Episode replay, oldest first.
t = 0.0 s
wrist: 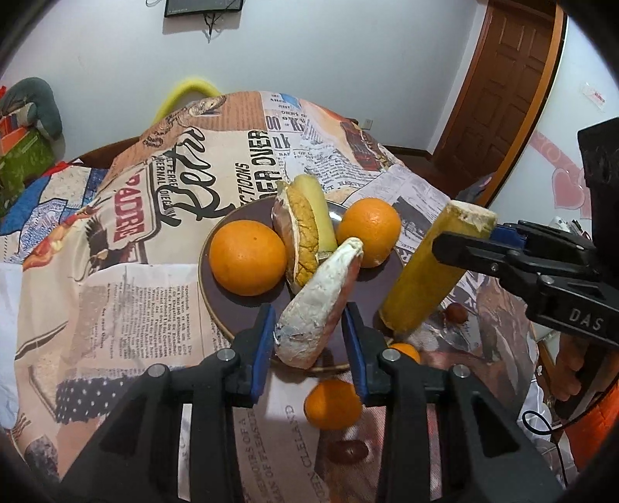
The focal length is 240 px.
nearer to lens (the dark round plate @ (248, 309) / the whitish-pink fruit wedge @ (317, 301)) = whitish-pink fruit wedge
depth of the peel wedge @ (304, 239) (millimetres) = 178
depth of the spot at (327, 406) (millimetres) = 122
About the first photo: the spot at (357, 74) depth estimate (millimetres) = 1268
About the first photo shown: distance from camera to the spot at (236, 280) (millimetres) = 166
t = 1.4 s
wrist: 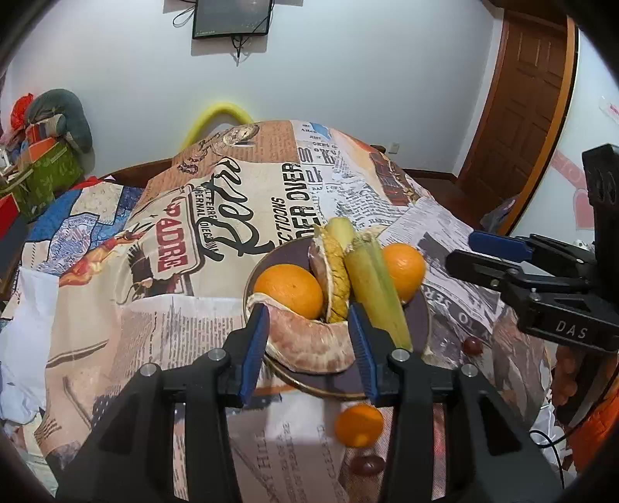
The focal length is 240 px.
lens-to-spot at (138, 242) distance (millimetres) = 247
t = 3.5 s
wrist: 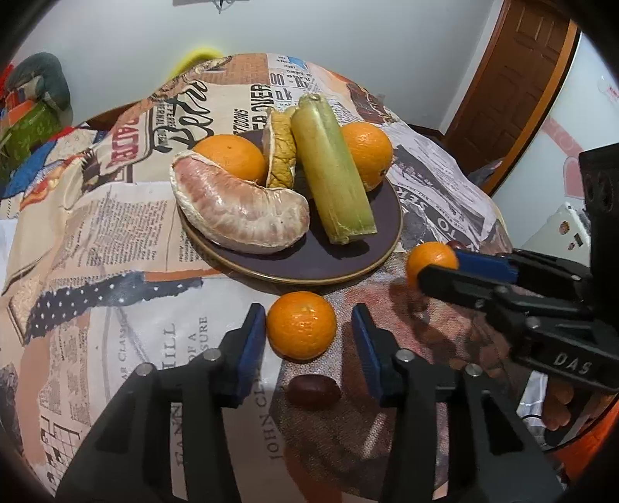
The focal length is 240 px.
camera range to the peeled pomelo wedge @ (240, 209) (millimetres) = 139
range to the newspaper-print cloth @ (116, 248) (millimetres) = 131
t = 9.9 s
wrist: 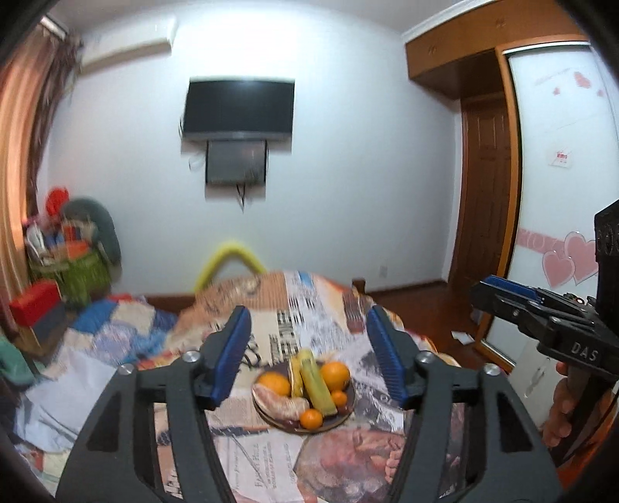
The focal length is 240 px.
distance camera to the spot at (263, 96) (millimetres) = 1317
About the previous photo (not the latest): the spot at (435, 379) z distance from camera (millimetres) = 61
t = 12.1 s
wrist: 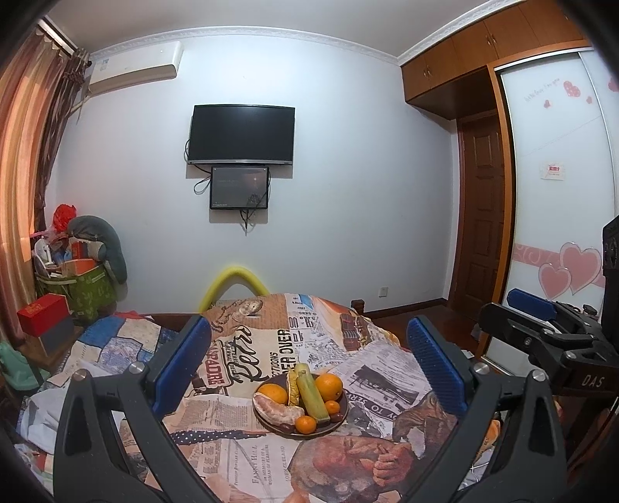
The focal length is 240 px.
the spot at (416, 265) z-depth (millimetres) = 2148
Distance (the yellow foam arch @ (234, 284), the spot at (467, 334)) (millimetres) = 1990
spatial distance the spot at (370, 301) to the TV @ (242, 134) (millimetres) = 1711
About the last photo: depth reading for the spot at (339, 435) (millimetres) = 332
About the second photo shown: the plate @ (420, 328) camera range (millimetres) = 222
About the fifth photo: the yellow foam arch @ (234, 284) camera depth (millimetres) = 1665
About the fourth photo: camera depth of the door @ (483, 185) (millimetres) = 1730
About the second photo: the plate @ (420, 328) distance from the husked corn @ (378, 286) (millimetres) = 88
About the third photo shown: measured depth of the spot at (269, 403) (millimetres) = 103
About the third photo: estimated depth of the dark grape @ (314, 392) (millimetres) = 102
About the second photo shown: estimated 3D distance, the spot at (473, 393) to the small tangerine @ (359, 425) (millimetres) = 117
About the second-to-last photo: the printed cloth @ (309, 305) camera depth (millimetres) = 777
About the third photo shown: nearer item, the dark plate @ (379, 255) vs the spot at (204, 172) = spot at (204, 172)
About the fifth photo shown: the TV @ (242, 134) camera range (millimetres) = 1433
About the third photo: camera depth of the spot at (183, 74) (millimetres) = 451
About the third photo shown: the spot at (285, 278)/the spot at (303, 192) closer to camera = spot at (285, 278)
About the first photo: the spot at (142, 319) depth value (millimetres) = 149
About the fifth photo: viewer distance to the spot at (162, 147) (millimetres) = 1345
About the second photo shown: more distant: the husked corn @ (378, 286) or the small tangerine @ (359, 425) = husked corn
